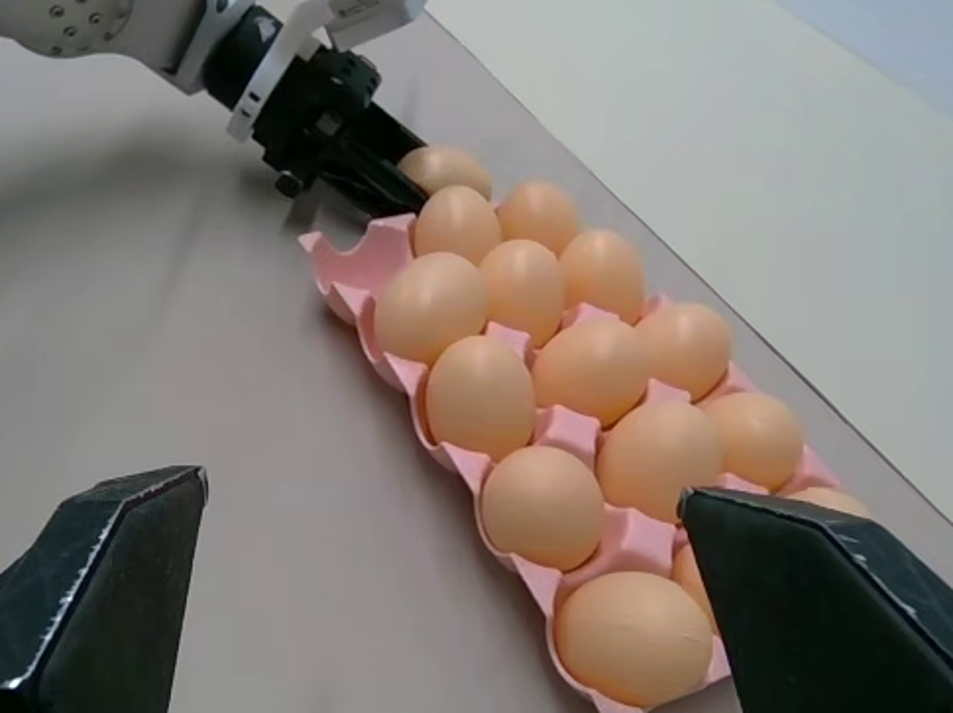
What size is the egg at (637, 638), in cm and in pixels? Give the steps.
Actual size ≈ 4.3 cm
Edges: (559, 612), (708, 662)
Size in pixels = √((708 - 559)² + (662 - 612)²) = 157 px
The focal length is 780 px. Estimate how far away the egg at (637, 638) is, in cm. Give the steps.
Depth = focal length × actual size / size in pixels = 780 × 4.3 / 157 = 21.4 cm
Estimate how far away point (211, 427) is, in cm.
28.8
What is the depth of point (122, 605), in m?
0.071
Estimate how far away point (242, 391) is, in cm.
30.2
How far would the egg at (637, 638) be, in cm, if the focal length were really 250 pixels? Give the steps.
Depth = focal length × actual size / size in pixels = 250 × 4.3 / 157 = 6.8 cm
